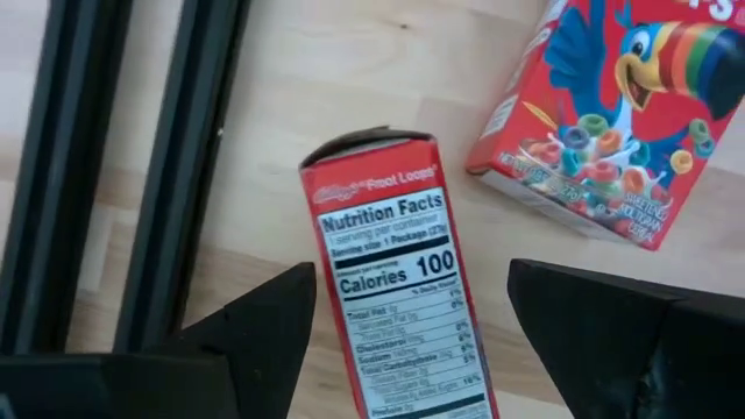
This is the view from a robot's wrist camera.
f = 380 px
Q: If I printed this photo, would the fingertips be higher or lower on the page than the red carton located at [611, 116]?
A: lower
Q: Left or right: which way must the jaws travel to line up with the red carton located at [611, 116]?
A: right
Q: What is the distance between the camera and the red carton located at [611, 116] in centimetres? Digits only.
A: 15
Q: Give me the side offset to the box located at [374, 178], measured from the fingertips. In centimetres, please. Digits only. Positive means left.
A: 1
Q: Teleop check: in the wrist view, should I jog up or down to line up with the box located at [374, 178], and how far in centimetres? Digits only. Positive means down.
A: -3
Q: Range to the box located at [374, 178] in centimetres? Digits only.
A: 11
